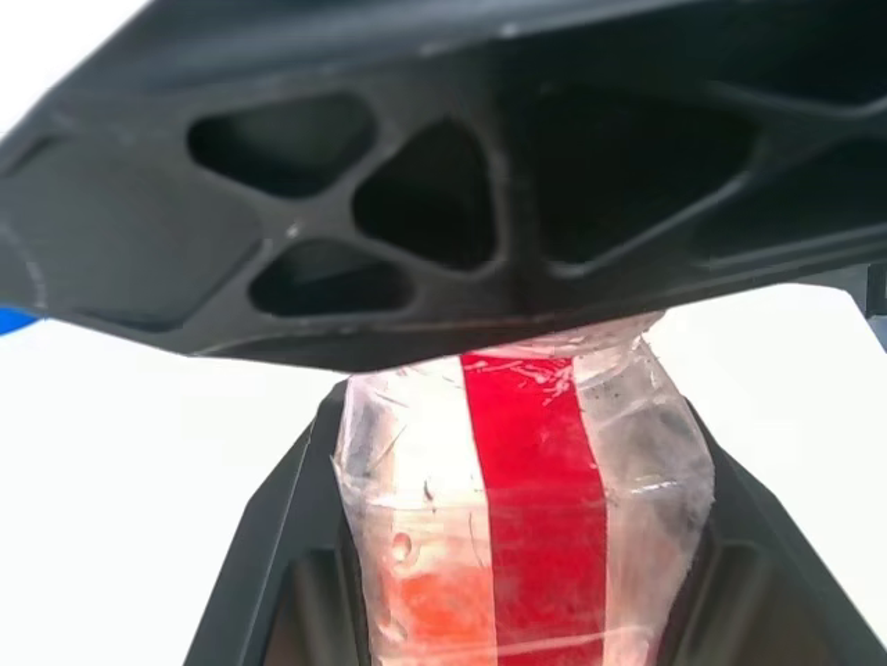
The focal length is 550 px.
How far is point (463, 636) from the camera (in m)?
0.063
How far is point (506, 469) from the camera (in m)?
0.059
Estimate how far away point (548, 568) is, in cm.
6.0
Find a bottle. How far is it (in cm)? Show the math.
Position in the image: (528, 482)
Opposite edges: (356, 547), (713, 477)
Span in pixels = √((713 − 356)² + (547 − 477)²) = 364 px
Real span ≈ 4.1 cm
Distance from the camera = focal length × real span ÷ span in pixels = 550 × 4.1 ÷ 364 = 6.2 cm
